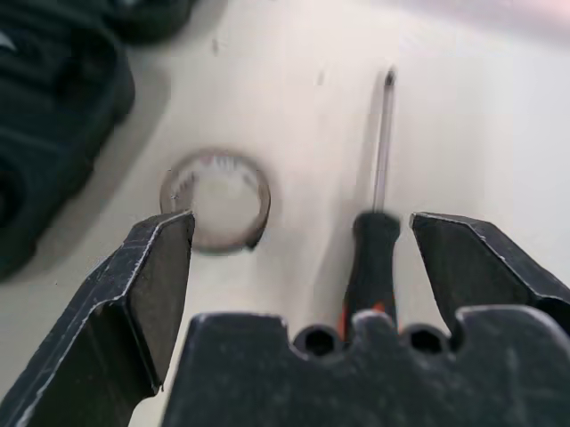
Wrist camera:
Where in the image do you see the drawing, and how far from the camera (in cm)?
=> This photo doesn't show any drawing.
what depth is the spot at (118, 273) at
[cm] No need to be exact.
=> 6 centimeters
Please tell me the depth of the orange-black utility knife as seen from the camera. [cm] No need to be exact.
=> I can't answer that: there isn't an orange-black utility knife in the photo.
